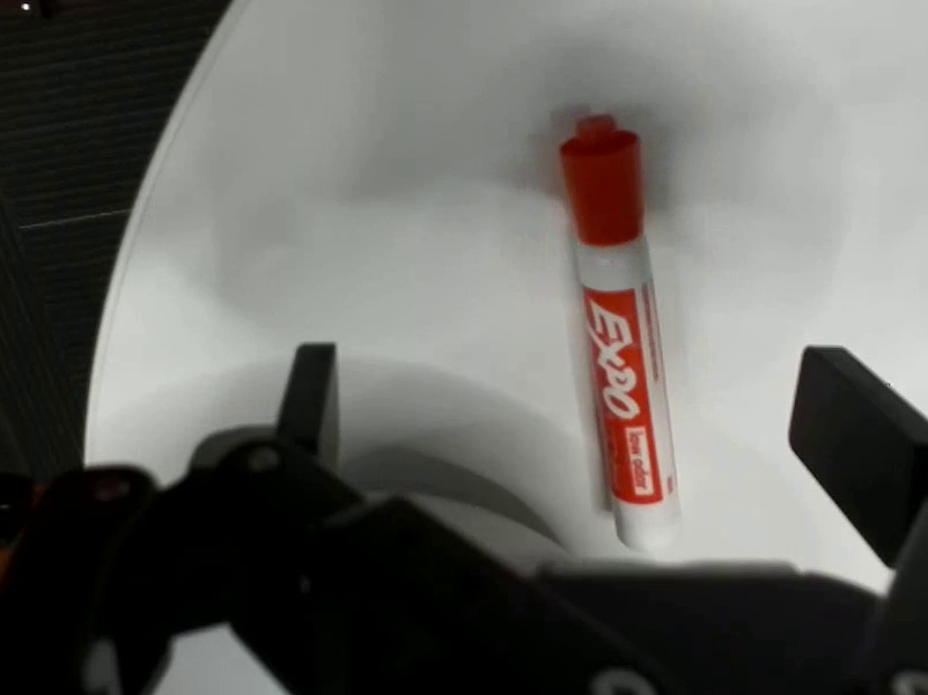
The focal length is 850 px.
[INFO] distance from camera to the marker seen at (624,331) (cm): 20.7
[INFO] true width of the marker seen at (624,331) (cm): 1.7
